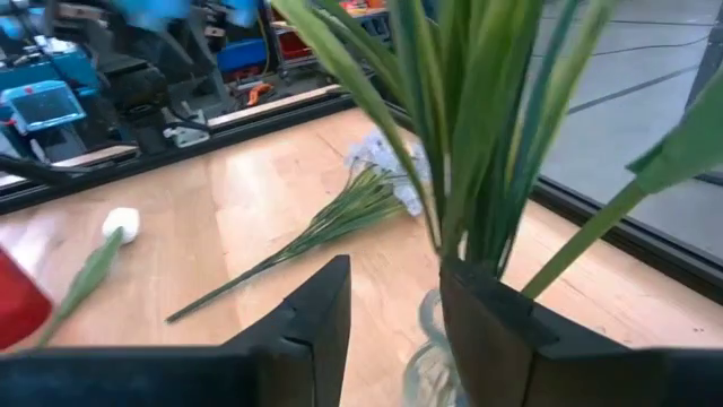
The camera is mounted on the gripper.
From the wrist cam's viewpoint, getting the tool on the red vase means going down.
Along the gripper's pointing direction, the red vase lies ahead of the fingertips by 6.7 inches.
The lateral offset of the red vase from the gripper fingertips is 12.0 inches to the left.
